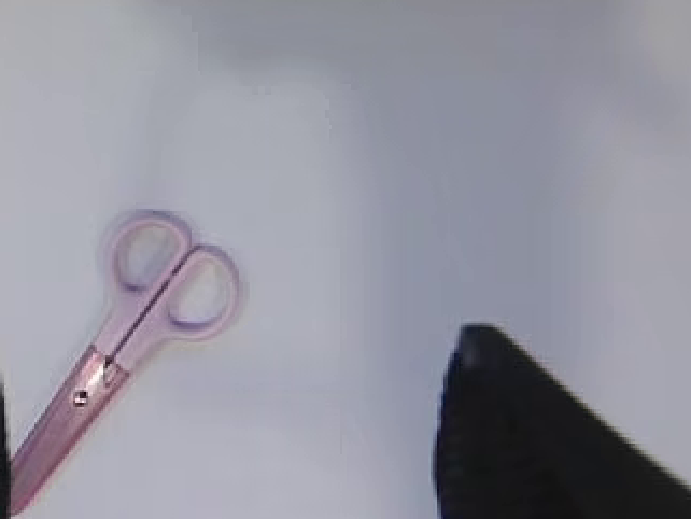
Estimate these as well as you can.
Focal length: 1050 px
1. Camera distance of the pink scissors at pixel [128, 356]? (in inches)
15.2 in.
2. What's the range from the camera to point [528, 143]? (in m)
0.391 m.
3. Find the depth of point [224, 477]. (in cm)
39.3 cm.
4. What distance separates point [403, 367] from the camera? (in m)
0.392 m.
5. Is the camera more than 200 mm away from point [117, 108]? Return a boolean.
True
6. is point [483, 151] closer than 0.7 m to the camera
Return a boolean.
True
